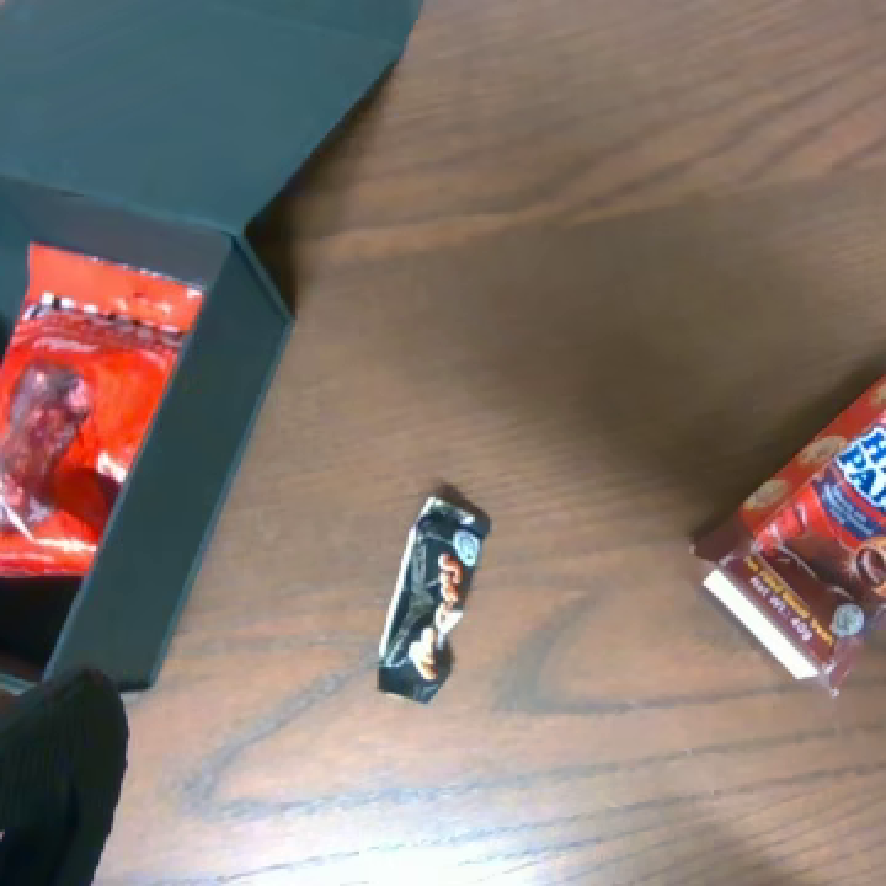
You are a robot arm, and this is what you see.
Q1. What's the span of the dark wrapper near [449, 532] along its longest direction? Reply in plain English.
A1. 7.9 cm, roughly.

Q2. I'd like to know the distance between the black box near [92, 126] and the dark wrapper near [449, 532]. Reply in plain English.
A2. Somewhere around 22.9 cm.

